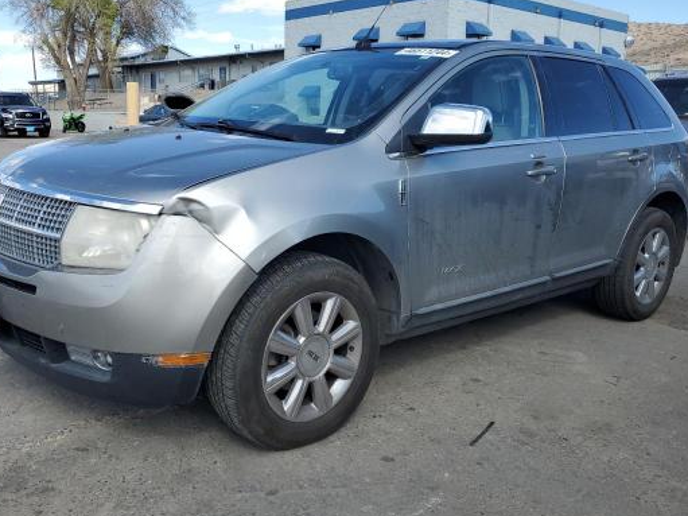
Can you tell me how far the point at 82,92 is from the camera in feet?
165

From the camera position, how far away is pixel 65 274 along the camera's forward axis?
2648 millimetres

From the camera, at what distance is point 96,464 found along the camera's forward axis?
285 cm

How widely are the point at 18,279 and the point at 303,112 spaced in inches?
61.6

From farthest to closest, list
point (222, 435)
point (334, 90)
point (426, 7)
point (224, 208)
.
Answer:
point (426, 7) > point (334, 90) > point (222, 435) > point (224, 208)

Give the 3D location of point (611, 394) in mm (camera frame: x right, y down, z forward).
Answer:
(1357, 689, 3757)

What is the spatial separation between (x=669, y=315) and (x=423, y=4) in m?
19.1

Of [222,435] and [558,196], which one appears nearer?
[222,435]

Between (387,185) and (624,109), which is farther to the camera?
(624,109)

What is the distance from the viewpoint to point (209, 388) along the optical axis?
281 cm

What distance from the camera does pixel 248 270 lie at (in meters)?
2.65

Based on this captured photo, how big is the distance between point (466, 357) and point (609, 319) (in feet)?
4.70

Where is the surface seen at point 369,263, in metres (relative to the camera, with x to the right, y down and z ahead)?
(0.11, 0.02, 3.26)

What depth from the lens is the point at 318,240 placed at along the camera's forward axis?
3.06 metres

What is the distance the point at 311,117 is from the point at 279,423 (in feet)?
4.89

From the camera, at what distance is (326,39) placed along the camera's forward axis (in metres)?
25.8

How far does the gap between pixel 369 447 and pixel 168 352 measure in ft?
3.20

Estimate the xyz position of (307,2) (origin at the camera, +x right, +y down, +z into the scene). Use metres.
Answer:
(-1.32, -9.30, 26.62)

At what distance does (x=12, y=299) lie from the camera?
282 cm

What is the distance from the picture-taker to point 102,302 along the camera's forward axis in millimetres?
2562

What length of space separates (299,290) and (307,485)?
733 mm

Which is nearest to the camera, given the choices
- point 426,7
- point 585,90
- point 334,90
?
point 334,90

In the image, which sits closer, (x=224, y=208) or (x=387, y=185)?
(x=224, y=208)
